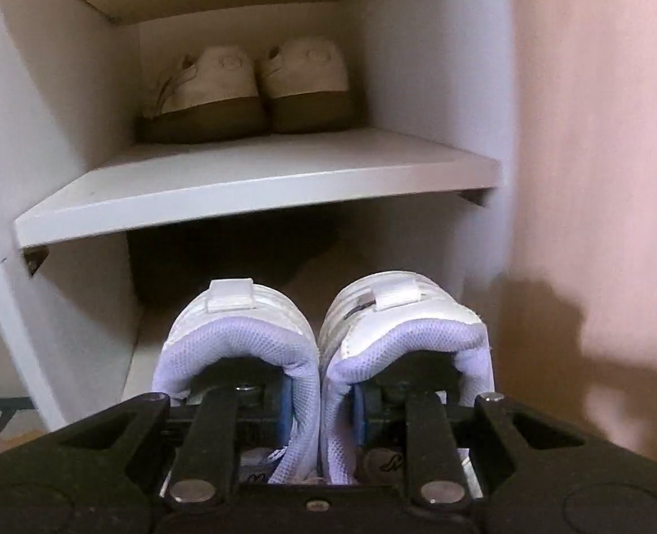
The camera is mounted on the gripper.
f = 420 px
point (196, 79) distance from viewpoint - 0.333 m
nearer item, point (641, 330) vs point (550, 466) - Point (550, 466)
point (415, 480) range from camera - 0.060 m
